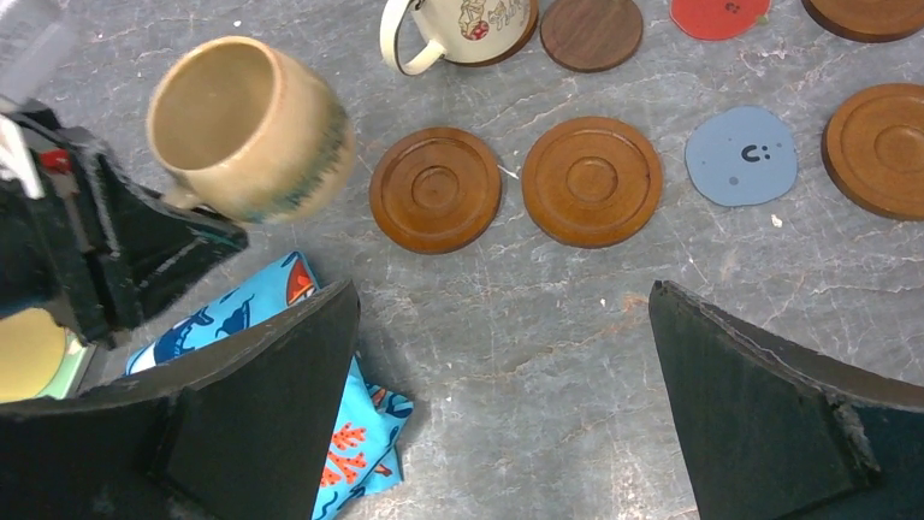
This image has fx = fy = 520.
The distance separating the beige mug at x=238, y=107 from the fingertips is twenty-six centimetres.
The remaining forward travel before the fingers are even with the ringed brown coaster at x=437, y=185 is twenty-two centimetres.
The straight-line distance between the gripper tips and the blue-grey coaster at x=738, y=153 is thirty-three centimetres.
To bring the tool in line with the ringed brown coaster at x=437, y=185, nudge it left.
